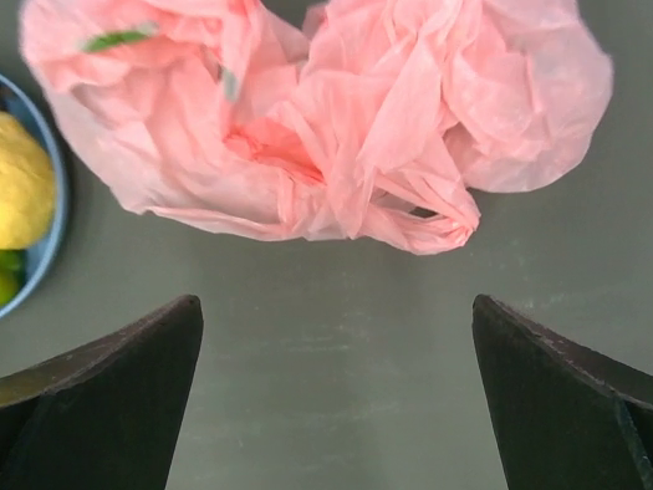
Query: In this image, would the translucent pink plastic bag near (449, 73) be right or left of the light-blue round plate near (42, 254)?
Result: right
Query: Moving 20 centimetres along the pointing direction, do the gripper's fingertips undershoot the translucent pink plastic bag near (449, 73)? Yes or no?
Result: no
Query: When the translucent pink plastic bag near (449, 73) is moved to the yellow lemon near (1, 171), does it go right or left in the photo?
Result: left
